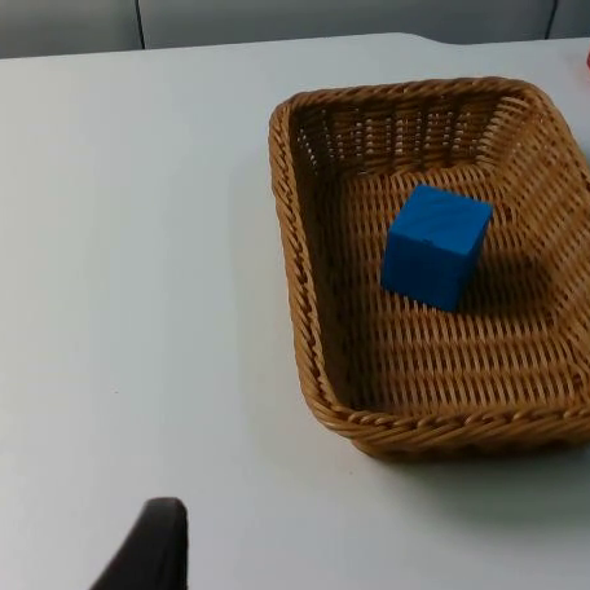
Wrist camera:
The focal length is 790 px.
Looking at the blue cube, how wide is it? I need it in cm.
About 5.4 cm across.
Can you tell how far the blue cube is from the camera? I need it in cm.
It's roughly 48.4 cm from the lens.
